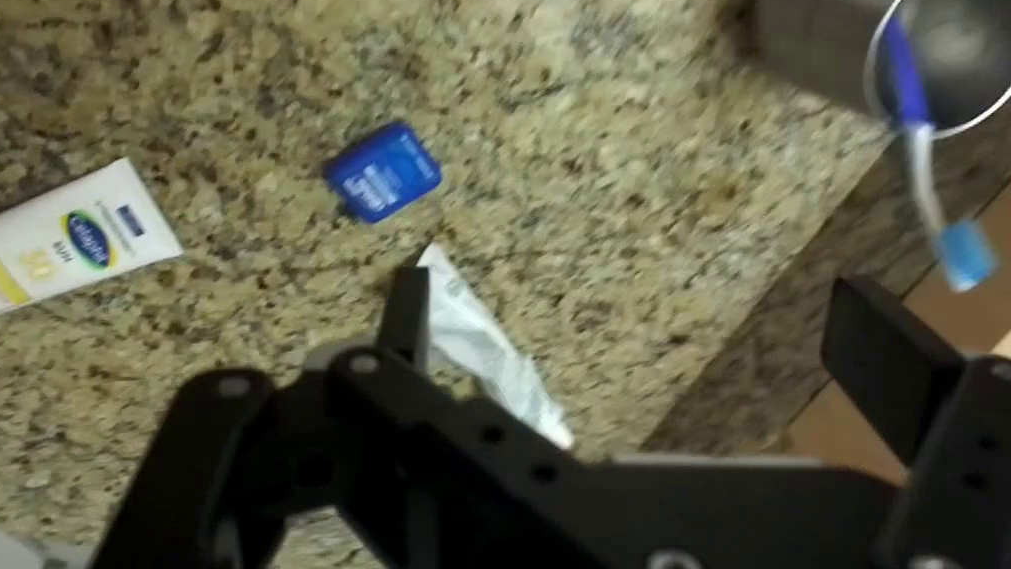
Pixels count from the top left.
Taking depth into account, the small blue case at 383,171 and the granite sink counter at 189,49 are 10.9 cm apart.
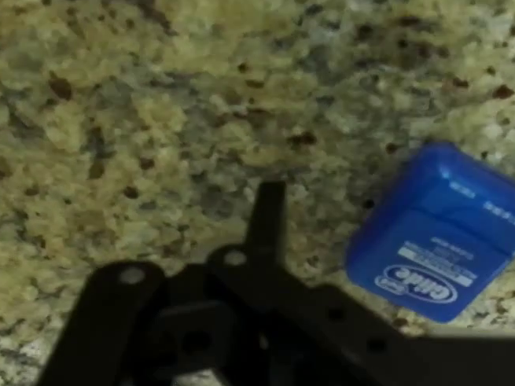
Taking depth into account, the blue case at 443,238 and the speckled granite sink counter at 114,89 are 10.0 cm apart.
